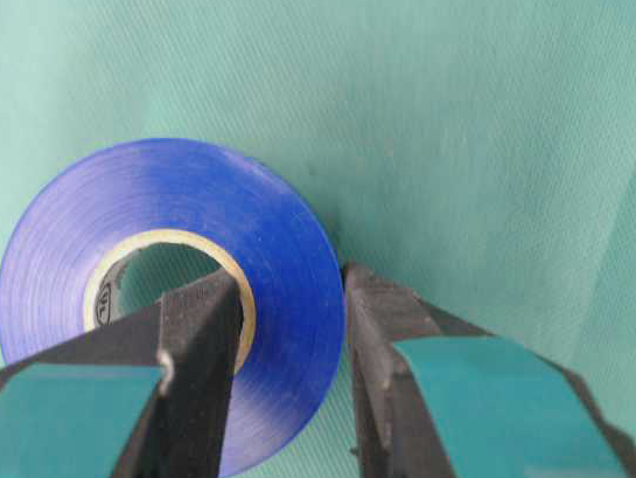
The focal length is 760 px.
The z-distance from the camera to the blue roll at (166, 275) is 18.5 centimeters.
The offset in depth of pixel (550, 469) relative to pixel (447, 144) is -11.5 centimeters.
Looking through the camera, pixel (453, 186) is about 19.3 centimeters away.
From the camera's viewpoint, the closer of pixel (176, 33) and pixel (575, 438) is pixel (575, 438).
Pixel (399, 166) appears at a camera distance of 19.4 centimeters.
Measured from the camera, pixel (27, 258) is 13.7 centimeters away.
